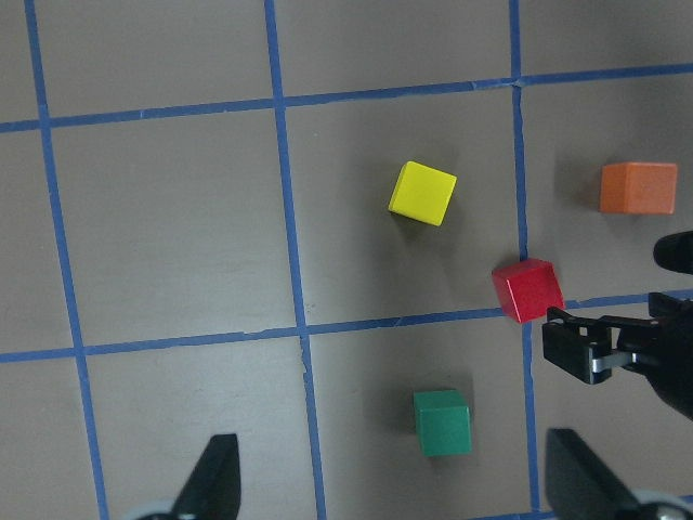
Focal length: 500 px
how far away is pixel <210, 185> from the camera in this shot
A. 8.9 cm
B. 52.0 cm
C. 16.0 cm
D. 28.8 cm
B
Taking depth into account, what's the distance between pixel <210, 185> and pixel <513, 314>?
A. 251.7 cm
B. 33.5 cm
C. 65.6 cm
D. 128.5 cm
B
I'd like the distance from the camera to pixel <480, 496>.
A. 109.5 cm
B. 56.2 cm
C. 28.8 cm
B
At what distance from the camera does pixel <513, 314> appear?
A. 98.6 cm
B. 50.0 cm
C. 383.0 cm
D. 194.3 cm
B
